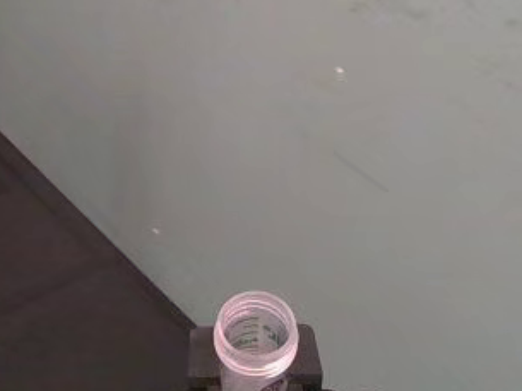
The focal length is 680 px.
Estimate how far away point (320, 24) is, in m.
0.737
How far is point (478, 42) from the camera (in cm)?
64.0
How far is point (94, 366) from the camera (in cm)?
38.2
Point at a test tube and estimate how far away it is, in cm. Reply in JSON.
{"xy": [255, 340], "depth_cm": 14.8}
